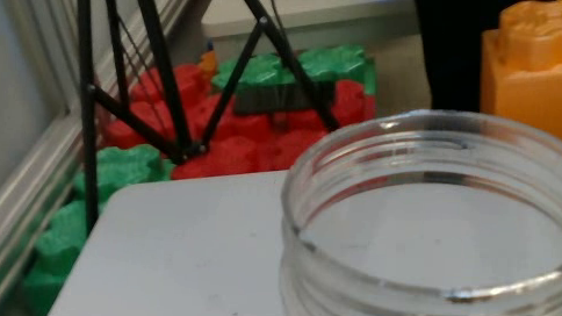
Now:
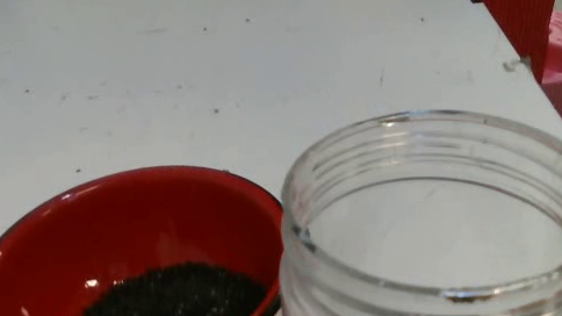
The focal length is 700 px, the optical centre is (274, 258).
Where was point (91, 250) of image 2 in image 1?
out of view
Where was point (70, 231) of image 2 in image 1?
out of view
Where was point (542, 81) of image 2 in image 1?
out of view
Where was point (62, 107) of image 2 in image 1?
out of view
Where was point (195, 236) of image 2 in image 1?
out of view
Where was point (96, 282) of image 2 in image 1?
out of view
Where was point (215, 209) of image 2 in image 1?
out of view
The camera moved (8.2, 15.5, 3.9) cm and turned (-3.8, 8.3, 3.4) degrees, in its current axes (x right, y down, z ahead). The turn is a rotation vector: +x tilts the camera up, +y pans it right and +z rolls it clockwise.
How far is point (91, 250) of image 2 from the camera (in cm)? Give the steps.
Same point in image 1: out of view, so can't triangulate
Estimated depth ≈ 38.5 cm
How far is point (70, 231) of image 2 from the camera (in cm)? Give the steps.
Same point in image 1: out of view, so can't triangulate
Estimated depth ≈ 37.7 cm
